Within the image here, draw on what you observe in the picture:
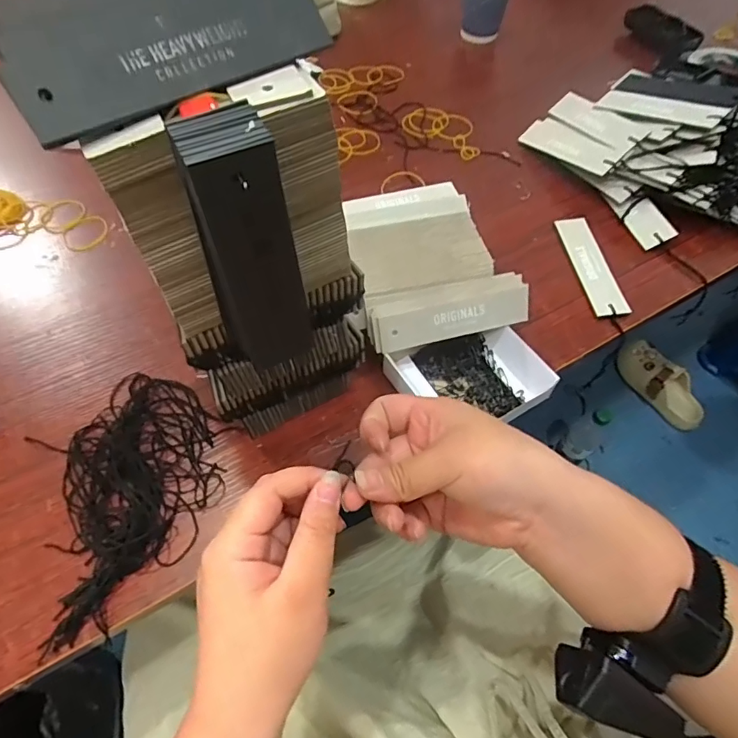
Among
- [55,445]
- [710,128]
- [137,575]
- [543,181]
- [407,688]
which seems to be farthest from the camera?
[543,181]

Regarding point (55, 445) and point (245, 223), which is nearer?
point (245, 223)

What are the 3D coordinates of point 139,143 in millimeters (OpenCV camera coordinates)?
(-87, -86, 191)

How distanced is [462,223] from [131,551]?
1.182ft

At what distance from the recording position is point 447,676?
41.4 centimetres

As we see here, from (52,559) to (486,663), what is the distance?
0.341 metres

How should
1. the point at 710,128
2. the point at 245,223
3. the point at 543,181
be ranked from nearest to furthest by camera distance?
1. the point at 245,223
2. the point at 710,128
3. the point at 543,181

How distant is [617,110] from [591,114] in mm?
28

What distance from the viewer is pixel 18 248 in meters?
0.500

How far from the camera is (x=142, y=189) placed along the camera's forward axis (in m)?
0.205

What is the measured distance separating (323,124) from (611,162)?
16.54 inches

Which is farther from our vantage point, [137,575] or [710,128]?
[710,128]

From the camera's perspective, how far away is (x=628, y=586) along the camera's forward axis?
0.263 meters

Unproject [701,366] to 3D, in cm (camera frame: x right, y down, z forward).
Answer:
(89.7, -0.6, 135.2)

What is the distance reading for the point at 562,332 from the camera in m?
0.461

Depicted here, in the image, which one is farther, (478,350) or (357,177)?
(357,177)

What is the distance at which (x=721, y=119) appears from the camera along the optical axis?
0.489 m

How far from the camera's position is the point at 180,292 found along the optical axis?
0.251 meters

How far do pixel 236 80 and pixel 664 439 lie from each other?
1308 millimetres

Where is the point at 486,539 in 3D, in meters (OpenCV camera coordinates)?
(0.065, 0.095, 0.280)

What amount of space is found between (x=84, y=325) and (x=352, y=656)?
408 millimetres

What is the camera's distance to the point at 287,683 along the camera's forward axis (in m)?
0.217

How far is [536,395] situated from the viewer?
40.6 cm
